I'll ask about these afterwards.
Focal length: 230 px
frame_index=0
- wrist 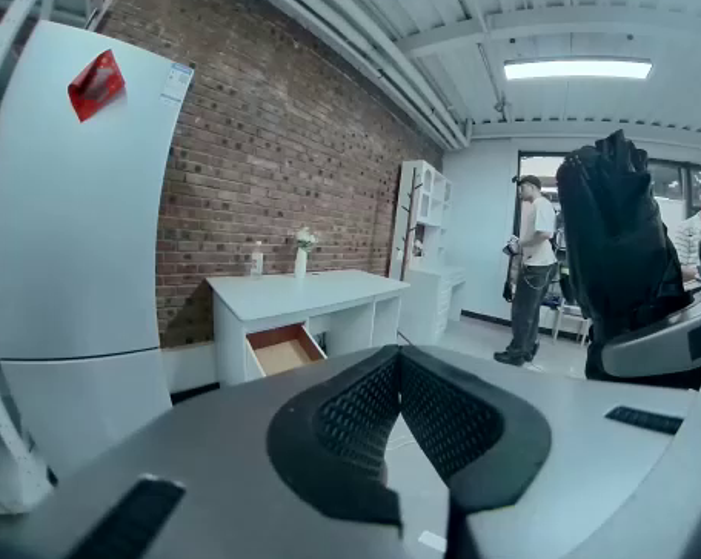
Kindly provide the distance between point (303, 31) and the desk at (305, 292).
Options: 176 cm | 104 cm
176 cm
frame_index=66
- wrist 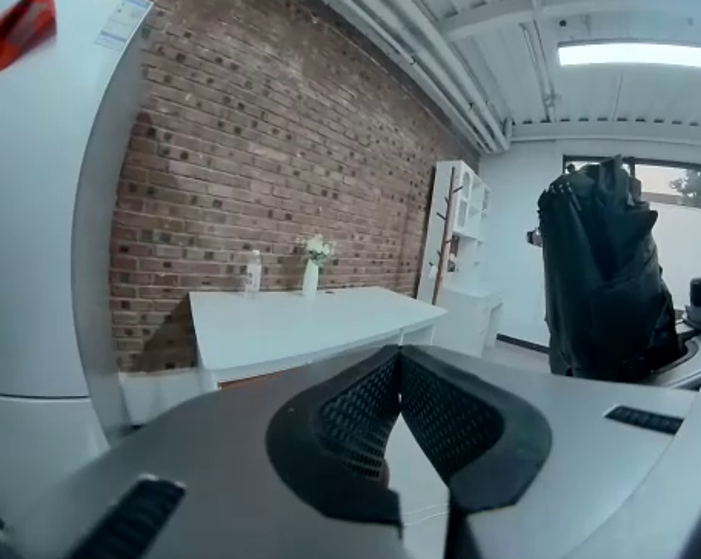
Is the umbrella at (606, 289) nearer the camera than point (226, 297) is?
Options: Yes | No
Yes
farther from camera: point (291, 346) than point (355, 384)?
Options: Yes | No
Yes
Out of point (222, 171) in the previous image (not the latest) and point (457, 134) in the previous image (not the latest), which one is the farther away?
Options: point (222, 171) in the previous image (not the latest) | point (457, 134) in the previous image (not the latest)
point (457, 134) in the previous image (not the latest)
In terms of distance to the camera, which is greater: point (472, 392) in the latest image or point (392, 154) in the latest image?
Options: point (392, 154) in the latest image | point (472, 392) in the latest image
point (392, 154) in the latest image
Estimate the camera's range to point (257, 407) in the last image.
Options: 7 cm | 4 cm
7 cm
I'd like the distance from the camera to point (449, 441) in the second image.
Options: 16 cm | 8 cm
8 cm
